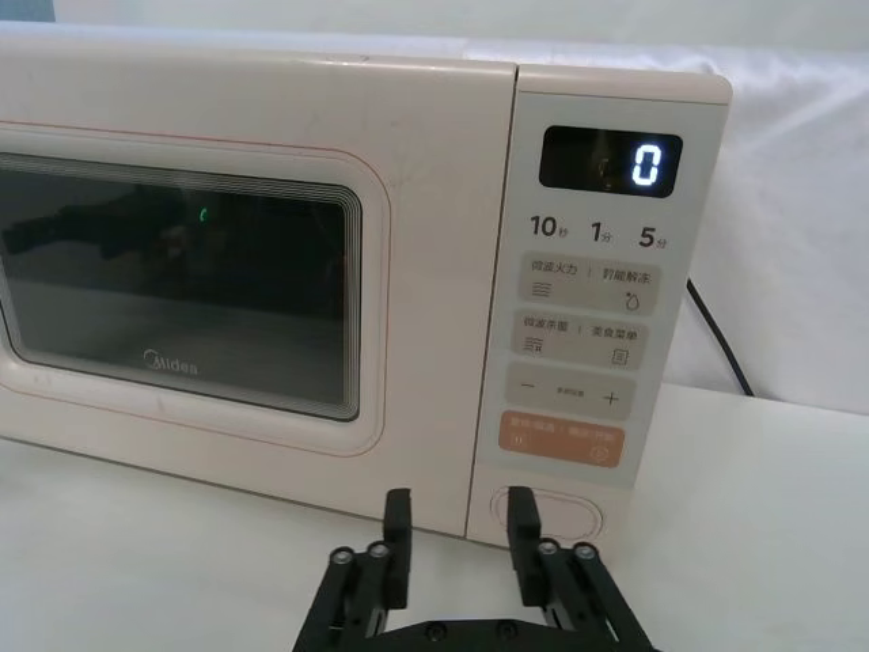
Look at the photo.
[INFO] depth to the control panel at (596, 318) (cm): 23.7
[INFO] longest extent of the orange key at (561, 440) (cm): 5.9
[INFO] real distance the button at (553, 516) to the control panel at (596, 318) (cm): 11.2
